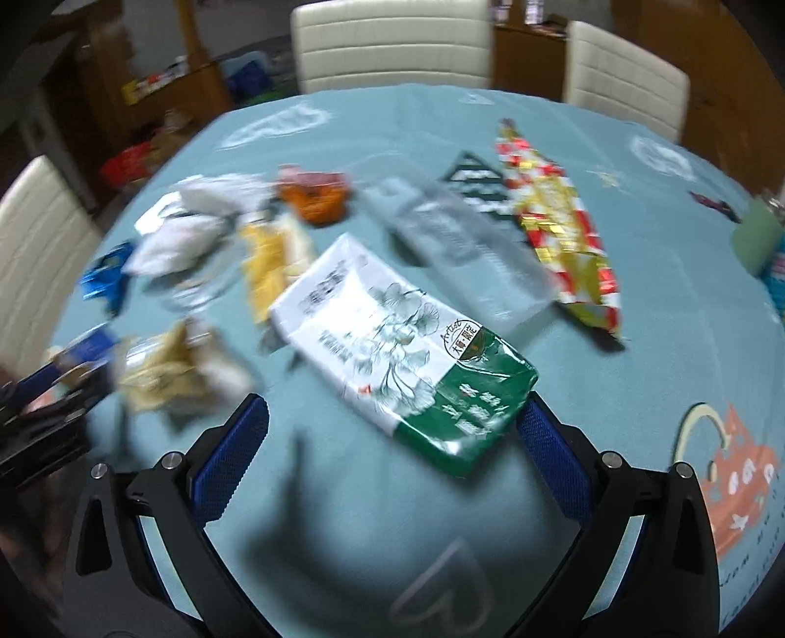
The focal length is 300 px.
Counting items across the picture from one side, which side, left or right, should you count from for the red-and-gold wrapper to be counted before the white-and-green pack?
right
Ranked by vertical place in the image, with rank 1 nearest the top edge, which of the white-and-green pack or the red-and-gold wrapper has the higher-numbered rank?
the white-and-green pack
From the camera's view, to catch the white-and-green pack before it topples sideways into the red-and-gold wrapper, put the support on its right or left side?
right
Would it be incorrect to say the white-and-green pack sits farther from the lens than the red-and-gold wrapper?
yes
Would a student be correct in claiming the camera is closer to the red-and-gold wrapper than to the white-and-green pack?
no
